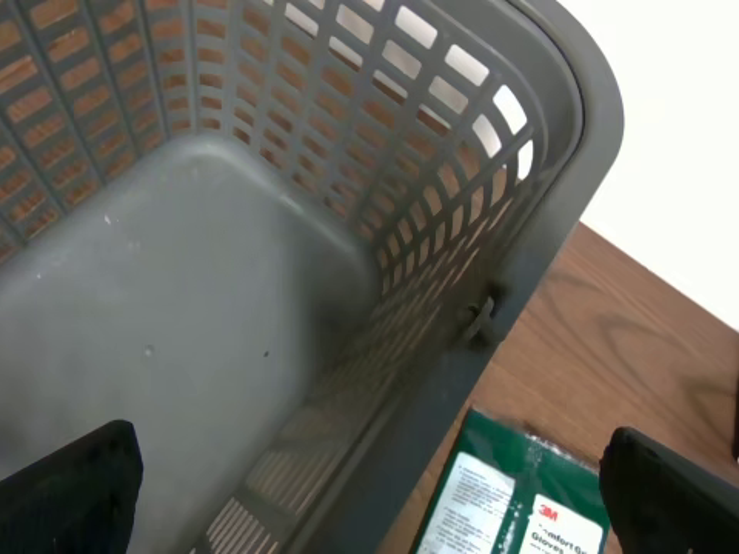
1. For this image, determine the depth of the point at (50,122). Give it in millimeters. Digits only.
320
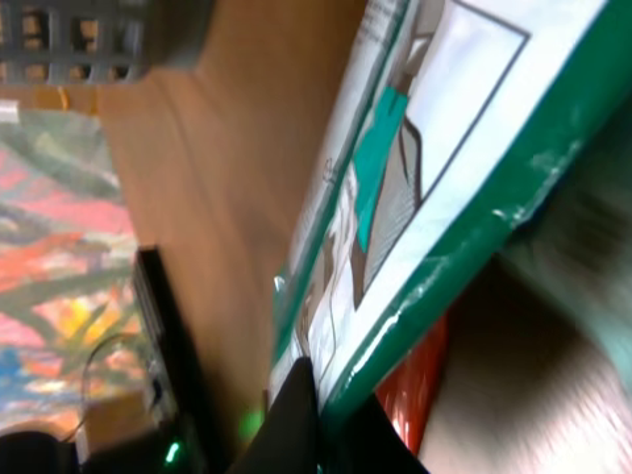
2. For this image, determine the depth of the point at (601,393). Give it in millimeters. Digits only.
107
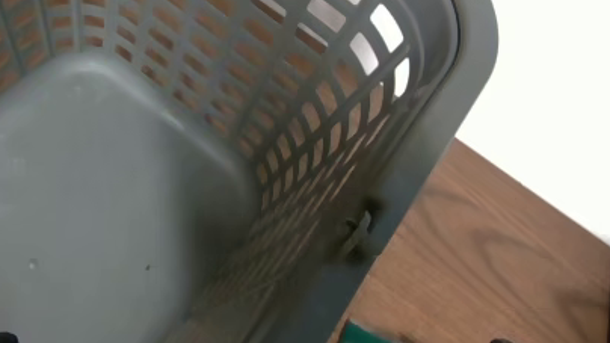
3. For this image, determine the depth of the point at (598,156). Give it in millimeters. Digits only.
532
